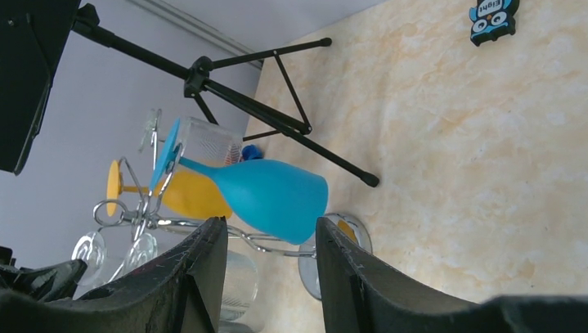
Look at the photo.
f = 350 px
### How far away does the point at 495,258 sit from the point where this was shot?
40.1 centimeters from the camera.

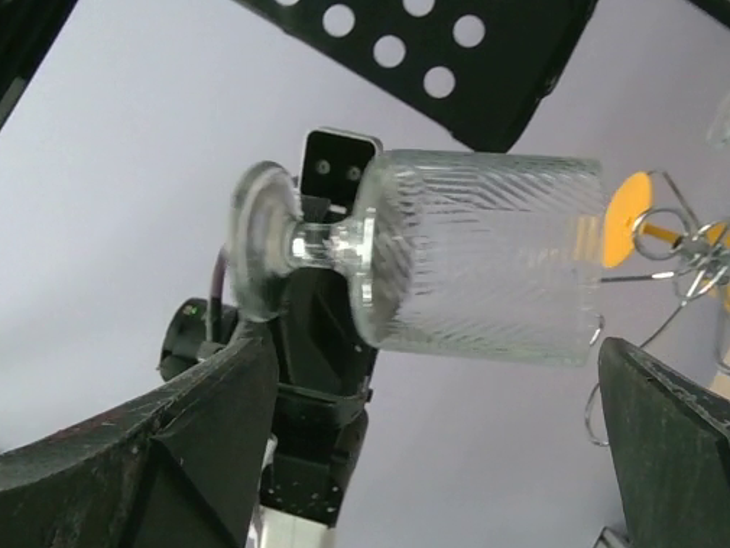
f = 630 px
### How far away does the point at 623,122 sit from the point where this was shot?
81.2 centimeters from the camera.

